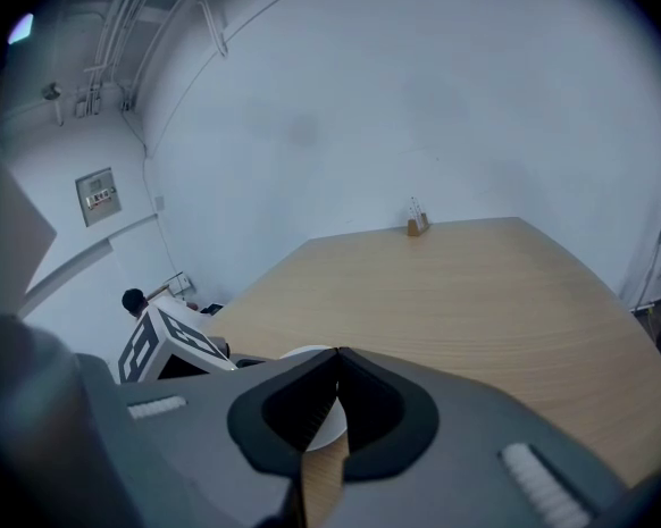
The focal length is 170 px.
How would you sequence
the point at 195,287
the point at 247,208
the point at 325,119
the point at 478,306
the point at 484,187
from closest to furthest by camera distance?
the point at 478,306 → the point at 484,187 → the point at 325,119 → the point at 247,208 → the point at 195,287

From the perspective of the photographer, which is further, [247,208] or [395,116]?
[247,208]

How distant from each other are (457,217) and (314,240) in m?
0.633

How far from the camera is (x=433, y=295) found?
0.275 metres

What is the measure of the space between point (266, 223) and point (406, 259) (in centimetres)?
80.0

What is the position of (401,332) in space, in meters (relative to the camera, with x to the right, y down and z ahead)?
(0.106, 0.103, 0.235)

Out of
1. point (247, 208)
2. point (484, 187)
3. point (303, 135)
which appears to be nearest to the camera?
point (484, 187)

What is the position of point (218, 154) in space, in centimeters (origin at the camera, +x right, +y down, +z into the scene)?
(-68.0, -65.4, 84.7)

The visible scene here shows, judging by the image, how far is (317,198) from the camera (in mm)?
748

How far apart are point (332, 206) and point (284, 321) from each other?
55.3cm

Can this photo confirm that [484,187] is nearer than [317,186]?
Yes

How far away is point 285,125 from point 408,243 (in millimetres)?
714

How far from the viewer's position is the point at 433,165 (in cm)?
49.7

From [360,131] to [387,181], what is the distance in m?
0.216

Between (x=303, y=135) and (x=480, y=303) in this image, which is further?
(x=303, y=135)

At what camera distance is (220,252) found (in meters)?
1.293

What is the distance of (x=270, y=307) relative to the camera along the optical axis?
1.355 feet

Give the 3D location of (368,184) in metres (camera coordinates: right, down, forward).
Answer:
(0.146, -0.313, 0.630)

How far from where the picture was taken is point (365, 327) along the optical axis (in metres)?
0.268

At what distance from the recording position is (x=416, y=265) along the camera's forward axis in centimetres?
37.8

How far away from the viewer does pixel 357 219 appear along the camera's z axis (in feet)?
2.360

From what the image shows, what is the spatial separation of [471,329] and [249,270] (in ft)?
4.335

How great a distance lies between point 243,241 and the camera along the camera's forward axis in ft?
3.620
